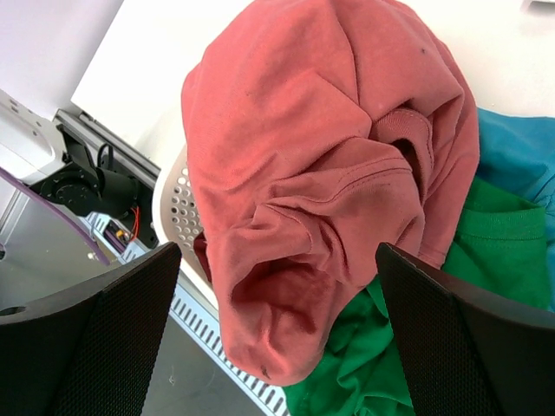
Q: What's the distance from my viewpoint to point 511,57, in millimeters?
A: 319
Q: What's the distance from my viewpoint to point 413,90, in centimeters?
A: 17.7
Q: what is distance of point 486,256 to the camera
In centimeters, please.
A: 21.0
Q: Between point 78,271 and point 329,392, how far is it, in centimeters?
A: 46.5
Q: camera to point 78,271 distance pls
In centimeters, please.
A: 53.9
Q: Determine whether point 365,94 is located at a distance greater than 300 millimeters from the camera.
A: No.
